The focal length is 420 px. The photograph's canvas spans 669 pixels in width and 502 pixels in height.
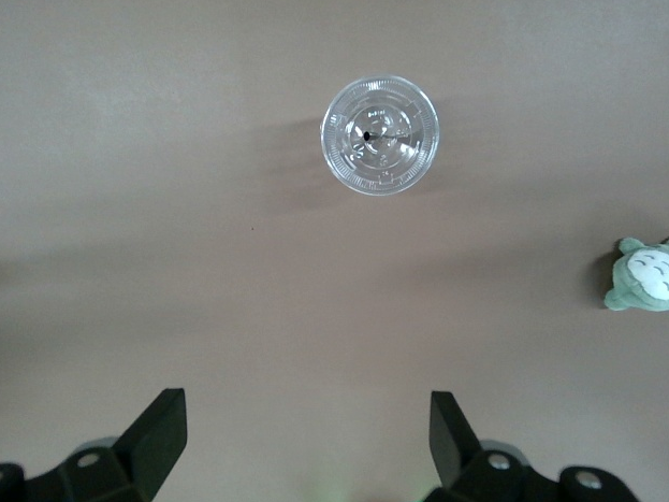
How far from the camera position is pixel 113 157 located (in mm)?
493

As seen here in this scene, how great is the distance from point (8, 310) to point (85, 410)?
17.4 centimetres

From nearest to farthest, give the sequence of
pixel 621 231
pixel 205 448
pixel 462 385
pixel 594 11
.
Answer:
pixel 594 11 → pixel 621 231 → pixel 462 385 → pixel 205 448

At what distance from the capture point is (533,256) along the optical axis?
1.715 ft

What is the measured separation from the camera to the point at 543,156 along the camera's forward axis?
1.596 ft

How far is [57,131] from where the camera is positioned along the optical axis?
48.6 centimetres

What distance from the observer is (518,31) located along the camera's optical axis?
0.448 metres

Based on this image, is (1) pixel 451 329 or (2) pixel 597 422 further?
(2) pixel 597 422

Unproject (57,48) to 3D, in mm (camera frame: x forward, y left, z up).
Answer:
(460, 307, 224)

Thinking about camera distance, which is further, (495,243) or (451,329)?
(451,329)

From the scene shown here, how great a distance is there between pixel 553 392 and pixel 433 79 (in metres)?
0.457

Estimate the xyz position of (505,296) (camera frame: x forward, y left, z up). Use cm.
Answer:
(53.9, -22.3, -5.9)

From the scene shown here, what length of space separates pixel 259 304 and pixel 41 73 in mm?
365

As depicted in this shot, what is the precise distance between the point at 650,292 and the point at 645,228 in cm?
9.5

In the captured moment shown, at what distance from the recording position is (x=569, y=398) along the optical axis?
58.3 centimetres

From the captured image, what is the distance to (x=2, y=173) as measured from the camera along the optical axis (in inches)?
19.73

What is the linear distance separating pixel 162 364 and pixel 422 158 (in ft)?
1.475

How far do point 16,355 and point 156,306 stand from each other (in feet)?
0.710

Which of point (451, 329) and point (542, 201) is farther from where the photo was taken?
point (451, 329)

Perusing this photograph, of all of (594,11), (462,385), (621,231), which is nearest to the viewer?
(594,11)

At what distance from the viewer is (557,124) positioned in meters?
0.476

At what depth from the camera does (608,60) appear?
455mm

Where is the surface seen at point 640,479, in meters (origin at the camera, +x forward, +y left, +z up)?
(0.624, -0.467, -0.349)
